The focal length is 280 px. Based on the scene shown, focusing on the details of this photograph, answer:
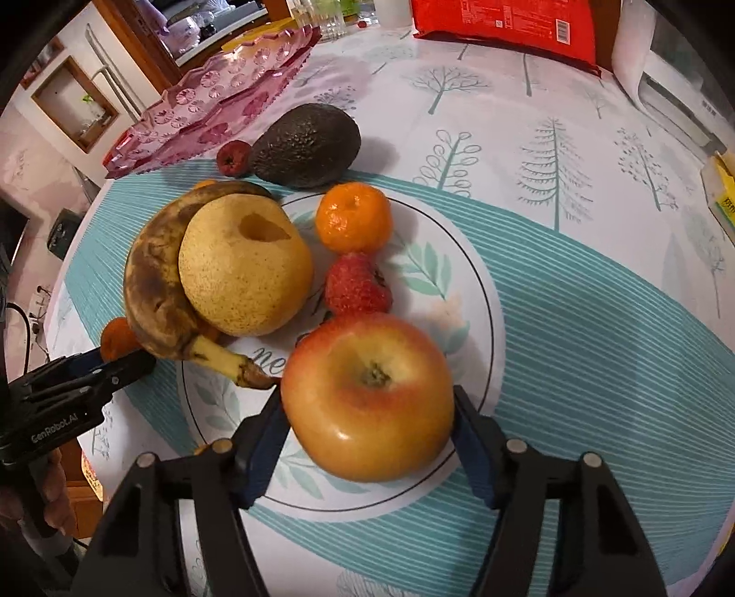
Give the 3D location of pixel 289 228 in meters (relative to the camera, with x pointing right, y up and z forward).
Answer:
(-0.038, 0.043, 0.127)

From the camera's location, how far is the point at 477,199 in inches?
6.19

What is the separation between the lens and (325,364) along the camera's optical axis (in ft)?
0.288

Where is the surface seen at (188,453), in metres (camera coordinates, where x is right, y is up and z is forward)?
(-0.119, -0.091, 0.141)

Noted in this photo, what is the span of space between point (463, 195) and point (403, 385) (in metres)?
0.132

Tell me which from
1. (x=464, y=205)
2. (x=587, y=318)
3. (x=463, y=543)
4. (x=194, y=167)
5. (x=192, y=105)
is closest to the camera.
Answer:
(x=463, y=543)

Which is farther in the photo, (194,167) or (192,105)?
(192,105)

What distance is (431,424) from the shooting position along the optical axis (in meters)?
0.083

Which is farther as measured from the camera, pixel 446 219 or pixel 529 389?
pixel 446 219

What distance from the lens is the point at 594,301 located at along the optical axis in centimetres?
12.6

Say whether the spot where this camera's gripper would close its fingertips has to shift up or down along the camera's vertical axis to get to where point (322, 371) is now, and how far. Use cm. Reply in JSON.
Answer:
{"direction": "up", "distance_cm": 1.9}

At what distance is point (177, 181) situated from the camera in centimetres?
22.7

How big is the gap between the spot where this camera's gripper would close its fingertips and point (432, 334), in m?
0.043

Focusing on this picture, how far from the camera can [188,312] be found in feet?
0.343

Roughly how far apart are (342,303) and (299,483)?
0.098m

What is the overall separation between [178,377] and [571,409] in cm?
24.2

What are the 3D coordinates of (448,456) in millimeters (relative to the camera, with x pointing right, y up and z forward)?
(38, -68, 121)

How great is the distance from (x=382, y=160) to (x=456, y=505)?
218mm

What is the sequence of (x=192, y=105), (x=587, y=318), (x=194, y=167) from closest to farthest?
(x=587, y=318), (x=194, y=167), (x=192, y=105)

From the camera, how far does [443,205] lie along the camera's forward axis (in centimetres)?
15.9

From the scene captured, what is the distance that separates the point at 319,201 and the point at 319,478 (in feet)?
0.554

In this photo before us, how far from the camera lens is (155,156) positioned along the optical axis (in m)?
0.141

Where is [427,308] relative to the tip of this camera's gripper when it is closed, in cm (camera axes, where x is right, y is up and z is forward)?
(2.9, 4.1, 1.4)

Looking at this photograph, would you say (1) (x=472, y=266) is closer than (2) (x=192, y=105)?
Yes

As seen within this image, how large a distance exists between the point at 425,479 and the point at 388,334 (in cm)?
7.9

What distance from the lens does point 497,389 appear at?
0.412 feet

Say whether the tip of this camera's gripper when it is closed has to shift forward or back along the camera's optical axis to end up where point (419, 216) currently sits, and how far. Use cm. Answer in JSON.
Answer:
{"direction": "forward", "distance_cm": 3.1}
